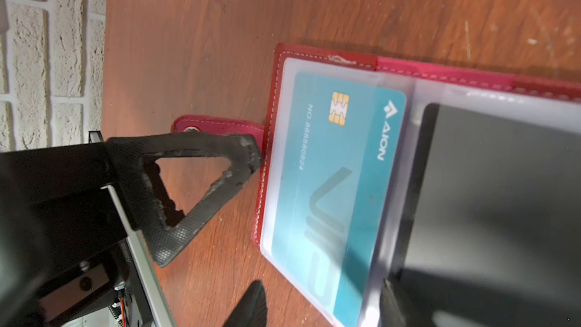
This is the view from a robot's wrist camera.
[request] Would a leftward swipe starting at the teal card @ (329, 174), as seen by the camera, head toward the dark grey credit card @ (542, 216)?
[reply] no
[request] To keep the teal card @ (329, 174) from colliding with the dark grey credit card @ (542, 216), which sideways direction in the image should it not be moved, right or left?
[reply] right
